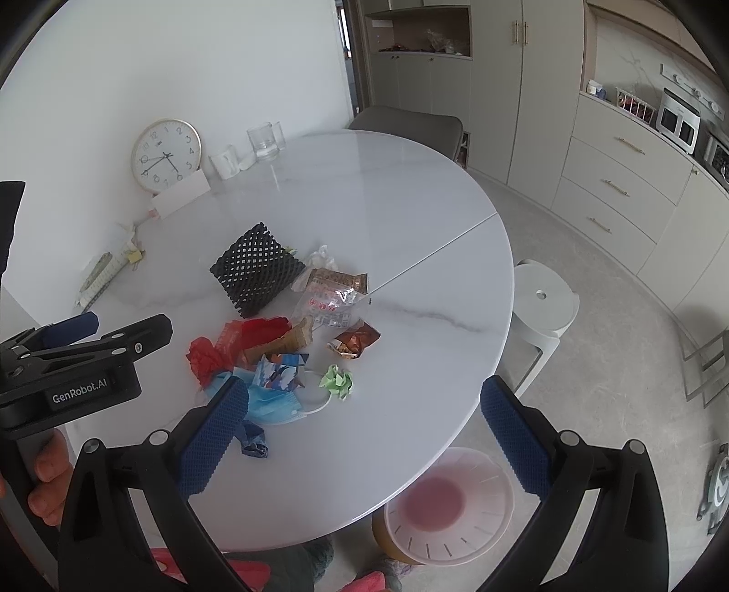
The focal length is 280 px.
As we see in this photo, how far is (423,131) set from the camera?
0.744 m

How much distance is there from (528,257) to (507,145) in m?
0.855

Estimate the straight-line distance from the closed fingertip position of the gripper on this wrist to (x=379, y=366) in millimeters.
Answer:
229

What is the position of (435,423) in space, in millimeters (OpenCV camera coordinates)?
(84, 144, 299)

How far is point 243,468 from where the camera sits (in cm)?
28.2

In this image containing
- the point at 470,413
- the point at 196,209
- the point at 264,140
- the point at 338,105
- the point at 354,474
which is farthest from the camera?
the point at 338,105

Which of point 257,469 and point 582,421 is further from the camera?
point 582,421

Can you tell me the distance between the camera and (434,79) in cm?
164.5

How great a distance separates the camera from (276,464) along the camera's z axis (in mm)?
285

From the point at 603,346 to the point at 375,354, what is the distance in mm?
1353

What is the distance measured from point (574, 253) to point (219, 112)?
6.411 ft

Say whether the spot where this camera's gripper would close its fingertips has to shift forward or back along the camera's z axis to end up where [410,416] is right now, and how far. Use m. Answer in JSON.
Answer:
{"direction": "forward", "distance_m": 0.178}

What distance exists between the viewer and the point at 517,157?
155.2cm

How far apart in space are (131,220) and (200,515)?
3.108 ft

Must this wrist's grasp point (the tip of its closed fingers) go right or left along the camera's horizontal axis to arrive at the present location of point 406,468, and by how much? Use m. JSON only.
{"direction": "right", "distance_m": 0.047}

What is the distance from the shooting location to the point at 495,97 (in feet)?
4.505

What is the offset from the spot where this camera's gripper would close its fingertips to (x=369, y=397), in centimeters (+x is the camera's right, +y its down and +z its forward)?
(0.7, 8.2, 19.9)

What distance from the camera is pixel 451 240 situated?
47.6 cm

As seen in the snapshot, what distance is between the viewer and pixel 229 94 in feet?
2.156

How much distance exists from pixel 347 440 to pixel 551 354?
0.721 metres

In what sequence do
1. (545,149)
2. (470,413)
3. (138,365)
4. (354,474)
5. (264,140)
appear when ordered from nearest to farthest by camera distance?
1. (354,474)
2. (470,413)
3. (138,365)
4. (264,140)
5. (545,149)

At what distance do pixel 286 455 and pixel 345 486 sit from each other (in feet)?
0.264

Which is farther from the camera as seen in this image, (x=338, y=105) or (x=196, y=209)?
(x=338, y=105)

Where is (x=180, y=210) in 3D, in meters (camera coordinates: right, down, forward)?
(-0.578, -0.285, 0.717)

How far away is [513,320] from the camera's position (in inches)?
29.05

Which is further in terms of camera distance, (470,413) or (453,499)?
(453,499)

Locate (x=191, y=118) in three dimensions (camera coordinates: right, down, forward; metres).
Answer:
(-0.549, -0.580, 0.630)
